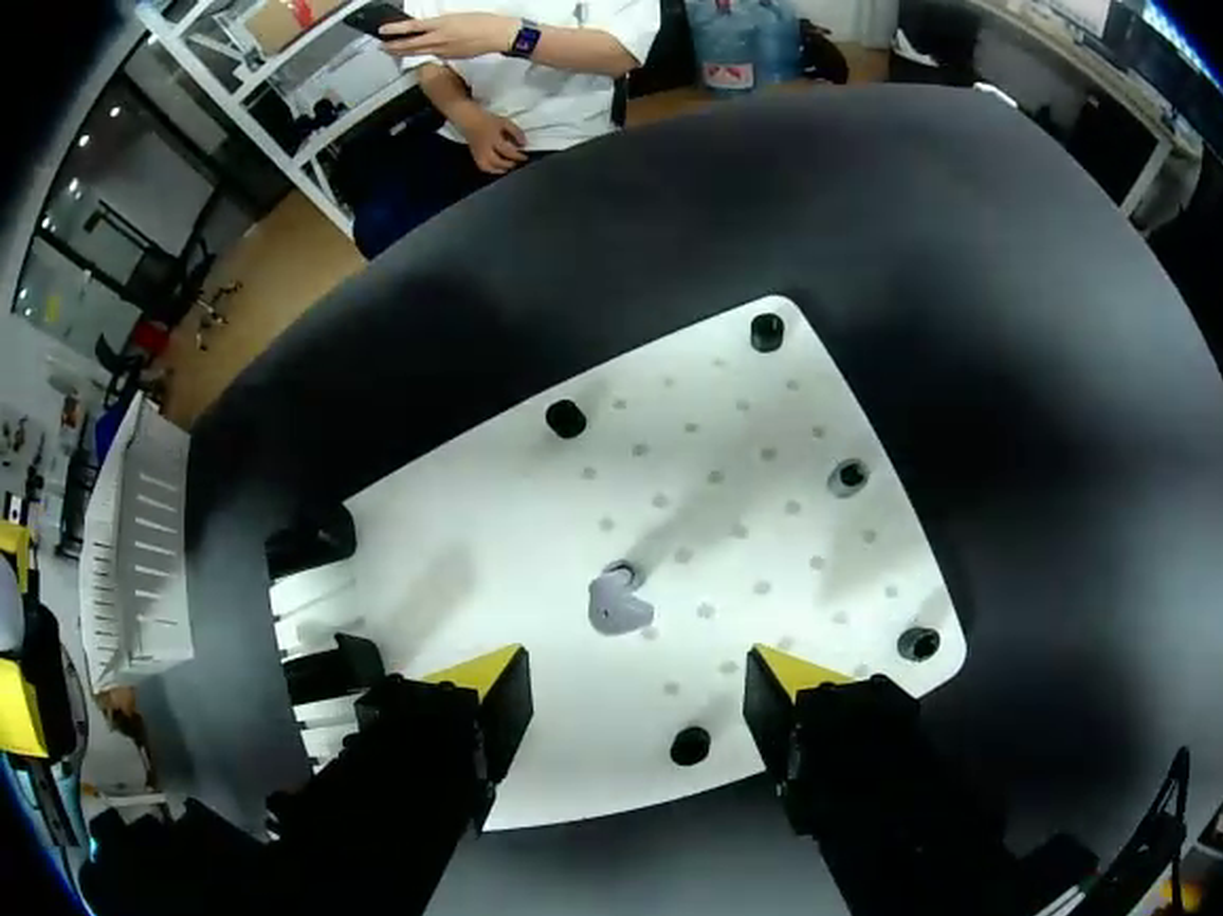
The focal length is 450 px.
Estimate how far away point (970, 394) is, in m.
0.149
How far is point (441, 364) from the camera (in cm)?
19.6
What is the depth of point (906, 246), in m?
0.169
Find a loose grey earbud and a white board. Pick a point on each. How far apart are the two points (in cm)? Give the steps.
Loose grey earbud: pixel (616, 601), depth ≈ 11.6 cm
White board: pixel (720, 466), depth ≈ 15.2 cm
Gap across the image ≈ 5.0 cm
Depth gap = 15.2 − 11.6 = 3.6 cm
Straight-line distance = √(gap across the image² + depth gap²) = √(5.0² + 3.6²) = 6.2 cm
